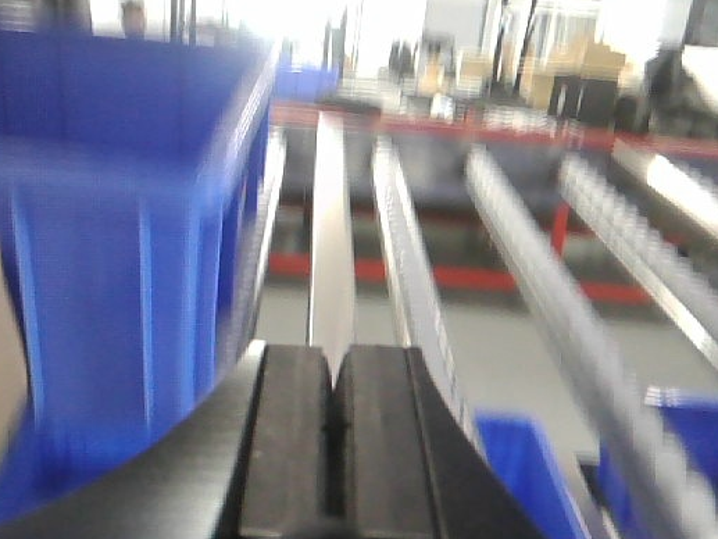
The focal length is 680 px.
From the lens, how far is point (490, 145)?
115.4 centimetres

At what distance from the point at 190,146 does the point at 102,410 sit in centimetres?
43.0

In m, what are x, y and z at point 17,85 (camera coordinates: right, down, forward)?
(-0.366, -0.198, 0.715)

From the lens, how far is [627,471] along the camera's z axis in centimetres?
51.5

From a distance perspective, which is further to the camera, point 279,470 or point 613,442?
point 613,442

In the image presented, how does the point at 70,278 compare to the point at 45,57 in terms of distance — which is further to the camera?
the point at 45,57

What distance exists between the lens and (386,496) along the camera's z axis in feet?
0.264

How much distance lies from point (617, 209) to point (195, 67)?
0.618m

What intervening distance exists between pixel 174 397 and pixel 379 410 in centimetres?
32.6

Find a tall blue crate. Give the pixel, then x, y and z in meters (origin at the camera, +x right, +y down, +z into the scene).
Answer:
(102, 220), at (-0.131, -0.025, 0.342)

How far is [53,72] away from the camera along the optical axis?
2.321ft

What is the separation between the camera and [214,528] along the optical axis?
0.068 meters

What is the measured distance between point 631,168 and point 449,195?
29.3cm

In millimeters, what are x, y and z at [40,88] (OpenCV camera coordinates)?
(-342, -195, 717)

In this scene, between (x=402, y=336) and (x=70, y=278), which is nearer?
(x=70, y=278)

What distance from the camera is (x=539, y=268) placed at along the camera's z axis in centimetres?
75.3

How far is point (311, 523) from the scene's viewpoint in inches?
3.06

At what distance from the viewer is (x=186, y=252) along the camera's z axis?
35.4 centimetres
